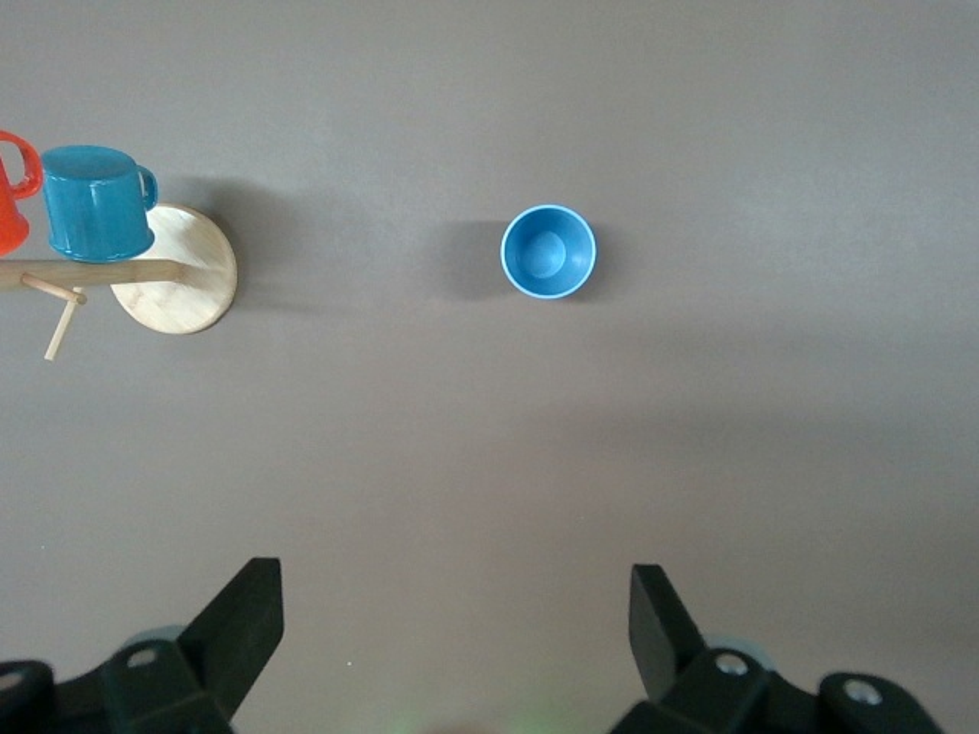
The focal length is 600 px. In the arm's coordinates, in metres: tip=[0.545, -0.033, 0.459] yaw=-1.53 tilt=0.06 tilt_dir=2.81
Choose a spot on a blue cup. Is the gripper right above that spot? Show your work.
Blue cup: pixel (100, 194)
Spot straight below the gripper: (493, 371)
Gap right in the picture: about -0.292 m
Gap up in the picture: about 0.161 m
Picture right, in the arm's axes = (cos(yaw), sin(yaw)) = (cos(-1.53), sin(-1.53)) = (0.041, -0.999)
Picture up, in the arm's axes = (-sin(yaw), cos(yaw)) = (0.999, 0.041)
Move = gap right * picture right + gap up * picture up = -0.292 * (0.041, -0.999) + 0.161 * (0.999, 0.041) = (0.149, 0.298) m
New position = tip + move = (0.545, -0.033) + (0.149, 0.298) = (0.694, 0.265) m
Distance to move = sqrt(0.149^2 + 0.298^2) = 0.333 m
Lined up (within 0.02 m)? 0.333 >= 0.02, so no
